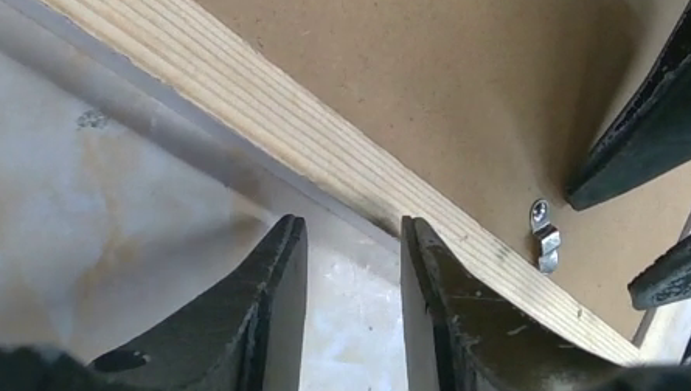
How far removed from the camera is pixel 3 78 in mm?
116

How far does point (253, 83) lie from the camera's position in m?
0.13

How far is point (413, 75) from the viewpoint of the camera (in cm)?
15.7

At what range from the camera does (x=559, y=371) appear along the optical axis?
0.07 metres

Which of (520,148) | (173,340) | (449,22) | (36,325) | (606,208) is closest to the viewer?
(173,340)

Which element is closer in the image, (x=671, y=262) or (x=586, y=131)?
(x=671, y=262)

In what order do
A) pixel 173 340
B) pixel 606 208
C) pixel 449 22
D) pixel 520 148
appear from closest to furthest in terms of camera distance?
1. pixel 173 340
2. pixel 449 22
3. pixel 520 148
4. pixel 606 208

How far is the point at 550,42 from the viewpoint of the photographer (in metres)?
0.18

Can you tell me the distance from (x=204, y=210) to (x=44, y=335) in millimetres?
39

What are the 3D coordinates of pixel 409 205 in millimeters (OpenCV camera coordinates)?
(15, 2, 162)

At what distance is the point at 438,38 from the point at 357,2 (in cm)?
2.6

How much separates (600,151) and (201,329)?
137 mm

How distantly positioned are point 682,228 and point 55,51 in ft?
0.76

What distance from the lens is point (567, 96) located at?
0.19m

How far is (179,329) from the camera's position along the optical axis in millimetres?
87

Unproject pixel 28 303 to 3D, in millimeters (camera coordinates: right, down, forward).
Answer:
(-60, 20, 128)

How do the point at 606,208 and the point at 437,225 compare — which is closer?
the point at 437,225

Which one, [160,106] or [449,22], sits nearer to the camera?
[160,106]

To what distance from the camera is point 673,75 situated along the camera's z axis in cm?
16.5

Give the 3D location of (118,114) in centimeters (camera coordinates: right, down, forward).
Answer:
(-4.4, -1.6, 13.0)

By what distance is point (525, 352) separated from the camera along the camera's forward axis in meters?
0.08
